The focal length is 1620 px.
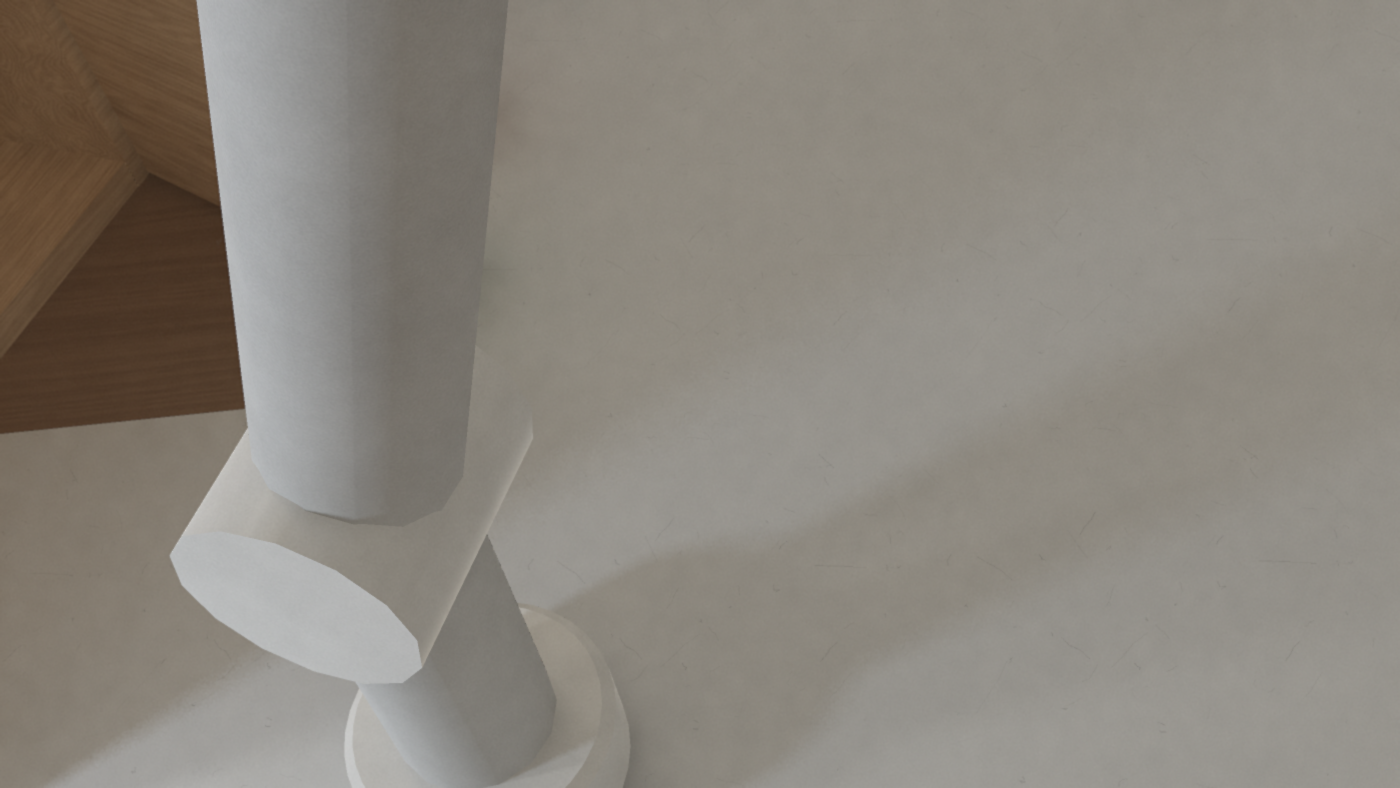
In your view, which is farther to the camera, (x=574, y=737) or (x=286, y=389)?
(x=574, y=737)

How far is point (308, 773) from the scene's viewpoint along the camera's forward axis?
1.863 ft

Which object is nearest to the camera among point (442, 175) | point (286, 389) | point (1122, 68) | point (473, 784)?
point (442, 175)

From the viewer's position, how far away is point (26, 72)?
29.18 inches

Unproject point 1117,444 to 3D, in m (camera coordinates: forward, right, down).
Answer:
(0.607, 0.157, 0.019)

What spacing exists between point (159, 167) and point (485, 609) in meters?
0.40

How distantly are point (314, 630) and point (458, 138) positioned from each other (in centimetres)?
17.7

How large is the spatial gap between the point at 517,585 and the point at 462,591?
0.524ft

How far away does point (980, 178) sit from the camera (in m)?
0.70

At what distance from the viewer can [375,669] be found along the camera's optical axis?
42.8cm

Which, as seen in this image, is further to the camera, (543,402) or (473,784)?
(543,402)

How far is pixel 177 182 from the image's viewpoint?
0.77m

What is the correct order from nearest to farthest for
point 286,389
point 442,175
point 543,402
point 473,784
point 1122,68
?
point 442,175, point 286,389, point 473,784, point 543,402, point 1122,68

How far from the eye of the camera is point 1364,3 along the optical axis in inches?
29.15

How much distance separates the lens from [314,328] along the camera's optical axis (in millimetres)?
327

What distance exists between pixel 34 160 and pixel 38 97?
0.04 metres

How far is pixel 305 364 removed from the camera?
0.34m

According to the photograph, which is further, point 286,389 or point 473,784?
point 473,784

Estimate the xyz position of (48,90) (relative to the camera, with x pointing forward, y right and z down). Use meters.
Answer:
(0.746, -0.300, -0.140)

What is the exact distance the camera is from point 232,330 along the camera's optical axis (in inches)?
27.98

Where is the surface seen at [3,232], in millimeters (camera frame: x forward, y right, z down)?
(750, -323, -75)

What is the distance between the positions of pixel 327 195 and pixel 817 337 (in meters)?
0.39
